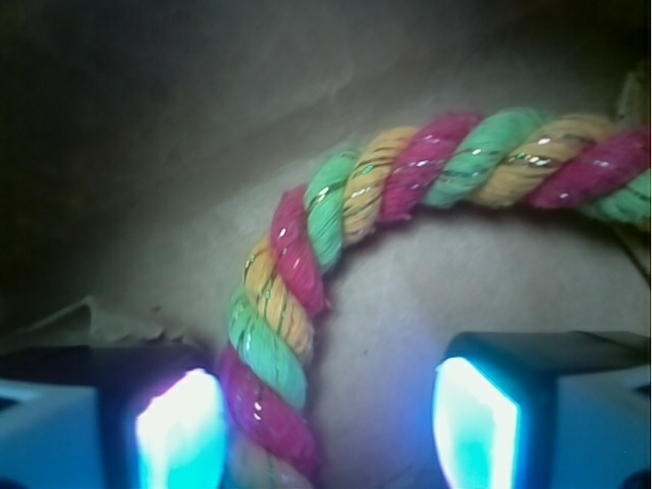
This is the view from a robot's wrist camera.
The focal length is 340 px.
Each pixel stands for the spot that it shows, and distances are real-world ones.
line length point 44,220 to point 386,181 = 0.086 meters
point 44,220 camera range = 0.083 meters
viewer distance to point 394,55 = 0.077 meters
